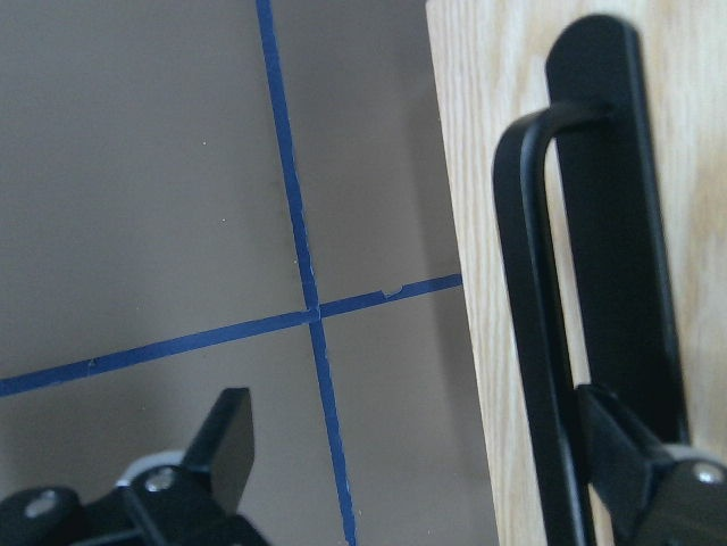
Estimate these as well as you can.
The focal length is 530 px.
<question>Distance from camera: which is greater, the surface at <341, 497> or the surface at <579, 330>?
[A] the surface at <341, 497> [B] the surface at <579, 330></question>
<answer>[A]</answer>
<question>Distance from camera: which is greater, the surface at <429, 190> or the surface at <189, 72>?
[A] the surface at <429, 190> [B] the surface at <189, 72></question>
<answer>[A]</answer>
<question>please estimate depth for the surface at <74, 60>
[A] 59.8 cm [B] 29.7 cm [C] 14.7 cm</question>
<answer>[B]</answer>
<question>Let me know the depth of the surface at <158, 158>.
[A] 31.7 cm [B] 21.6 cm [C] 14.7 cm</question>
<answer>[A]</answer>
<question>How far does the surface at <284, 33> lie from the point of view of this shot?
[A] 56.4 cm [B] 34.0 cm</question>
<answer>[B]</answer>
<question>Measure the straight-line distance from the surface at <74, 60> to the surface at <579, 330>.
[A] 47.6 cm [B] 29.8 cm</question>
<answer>[B]</answer>
